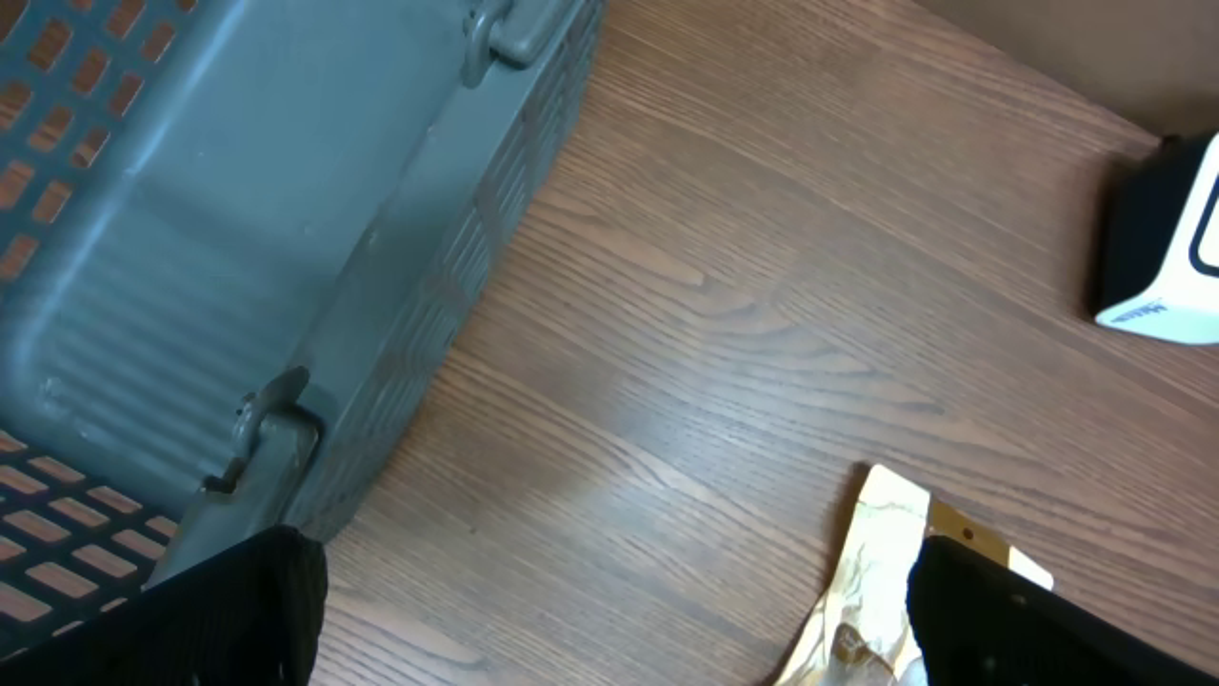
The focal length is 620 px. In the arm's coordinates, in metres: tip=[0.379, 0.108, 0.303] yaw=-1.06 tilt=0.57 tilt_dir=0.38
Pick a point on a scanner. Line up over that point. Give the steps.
Scanner: at (1172, 248)
Spot straight below the gripper: (571, 447)
Gap right in the image ≈ 0.358 m
Gap up in the image ≈ 0.124 m
Image right, in the arm's axes = (cos(yaw), sin(yaw)) = (cos(-1.06), sin(-1.06)) = (0.489, -0.872)
Image up, in the arm's axes = (-sin(yaw), cos(yaw)) = (0.872, 0.489)
Move = gap right · image right + gap up · image up = 0.358 · (0.489, -0.872) + 0.124 · (0.872, 0.489) = (0.283, -0.252) m
Target = tip + move = (0.379, 0.108) + (0.283, -0.252) = (0.662, -0.144) m
Distance to move = √(0.283² + (-0.252)²) = 0.379 m
Already lined up (within 0.02 m)? 0.379 ≥ 0.02, so no
